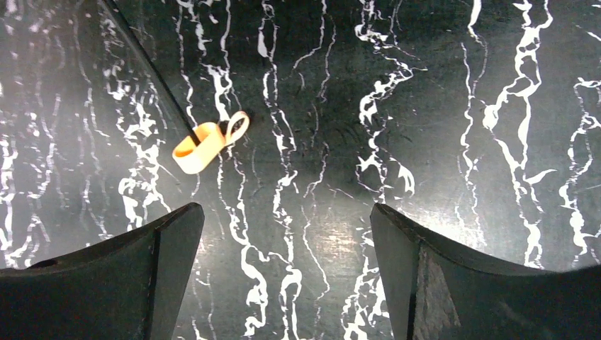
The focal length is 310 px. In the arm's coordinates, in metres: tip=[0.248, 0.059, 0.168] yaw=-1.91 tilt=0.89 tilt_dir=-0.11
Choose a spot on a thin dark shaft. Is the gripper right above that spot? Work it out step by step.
Thin dark shaft: at (168, 102)
Spot straight below the gripper: (334, 189)
Error right in the image ≈ -0.182 m
Error up in the image ≈ 0.094 m
Image right, in the arm's axes = (cos(yaw), sin(yaw)) = (cos(-1.91), sin(-1.91)) = (-0.333, -0.943)
Image up, in the arm's axes = (-sin(yaw), cos(yaw)) = (0.943, -0.333)
Move = error right × image right + error up × image up = -0.182 × (-0.333, -0.943) + 0.094 × (0.943, -0.333) = (0.149, 0.140) m
Target = tip + move = (0.248, 0.059) + (0.149, 0.140) = (0.397, 0.199) m
Length of the move = √(0.149² + 0.140²) = 0.204 m
Lined up (within 0.02 m)? 0.204 ≥ 0.02, so no
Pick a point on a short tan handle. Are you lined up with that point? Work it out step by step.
Short tan handle: at (232, 136)
Spot straight below the gripper: (334, 189)
Error right in the image ≈ -0.104 m
Error up in the image ≈ 0.054 m
Image right, in the arm's axes = (cos(yaw), sin(yaw)) = (cos(-1.91), sin(-1.91)) = (-0.333, -0.943)
Image up, in the arm's axes = (-sin(yaw), cos(yaw)) = (0.943, -0.333)
Move = error right × image right + error up × image up = -0.104 × (-0.333, -0.943) + 0.054 × (0.943, -0.333) = (0.086, 0.080) m
Target = tip + move = (0.248, 0.059) + (0.086, 0.080) = (0.334, 0.139) m
Length of the move = √(0.086² + 0.080²) = 0.117 m
Lined up (within 0.02 m)? 0.117 ≥ 0.02, so no
